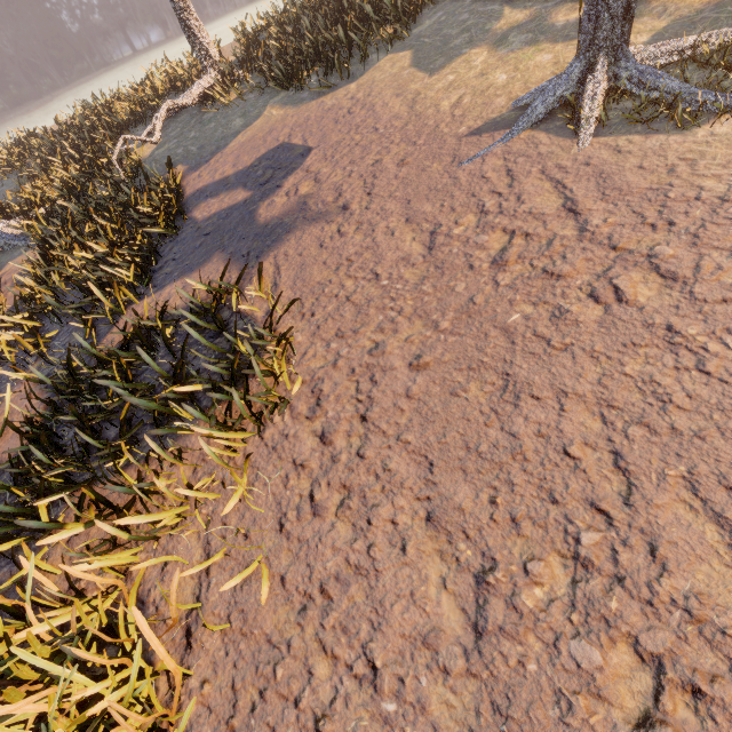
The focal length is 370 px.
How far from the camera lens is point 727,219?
4363 mm

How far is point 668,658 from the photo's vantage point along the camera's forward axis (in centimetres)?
264

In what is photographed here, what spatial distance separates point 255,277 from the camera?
7.24 m

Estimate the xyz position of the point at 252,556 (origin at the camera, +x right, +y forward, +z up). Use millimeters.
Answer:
(-1267, 4074, -2120)

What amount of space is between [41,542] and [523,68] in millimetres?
11589

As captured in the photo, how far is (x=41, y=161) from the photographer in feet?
51.7

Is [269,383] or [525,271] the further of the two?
[269,383]

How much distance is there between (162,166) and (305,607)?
14.7 m

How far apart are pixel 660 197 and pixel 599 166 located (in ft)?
3.63

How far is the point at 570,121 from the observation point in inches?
250

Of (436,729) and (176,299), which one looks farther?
(176,299)

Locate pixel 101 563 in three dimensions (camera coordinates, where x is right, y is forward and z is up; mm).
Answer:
(-2953, 4082, -2200)

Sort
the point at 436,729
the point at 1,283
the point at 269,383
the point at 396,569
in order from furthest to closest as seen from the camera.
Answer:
the point at 1,283
the point at 269,383
the point at 396,569
the point at 436,729

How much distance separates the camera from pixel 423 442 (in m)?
4.16

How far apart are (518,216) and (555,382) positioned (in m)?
2.95

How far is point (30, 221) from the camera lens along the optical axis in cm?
1270

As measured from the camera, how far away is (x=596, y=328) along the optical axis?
4.21 meters

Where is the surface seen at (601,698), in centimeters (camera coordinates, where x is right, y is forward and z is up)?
(170, 264, -240)

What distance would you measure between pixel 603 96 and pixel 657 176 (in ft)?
7.19

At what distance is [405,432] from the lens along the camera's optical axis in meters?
4.31

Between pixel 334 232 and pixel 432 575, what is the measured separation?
6.02 metres

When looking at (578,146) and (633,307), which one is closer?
(633,307)

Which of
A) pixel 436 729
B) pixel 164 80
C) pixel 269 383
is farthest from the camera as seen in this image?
pixel 164 80
